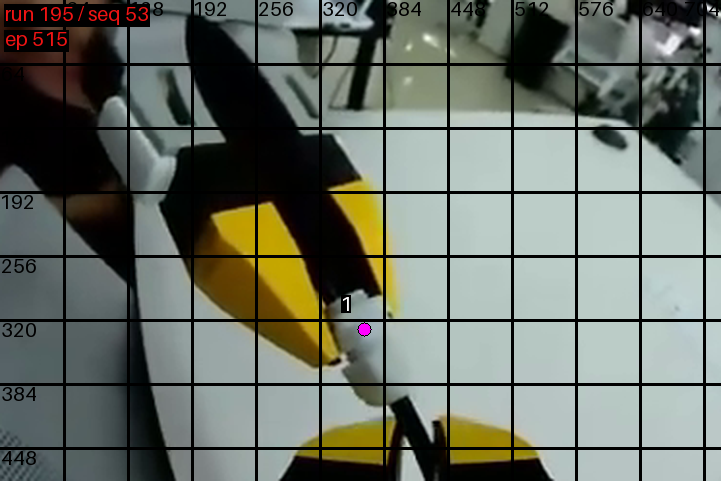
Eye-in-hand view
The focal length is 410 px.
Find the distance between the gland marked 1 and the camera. From the viewpoint of this photo, the gland marked 1 is 10.4 cm away.
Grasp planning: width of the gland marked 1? The real width of the gland marked 1 is roughly 1.5 cm.
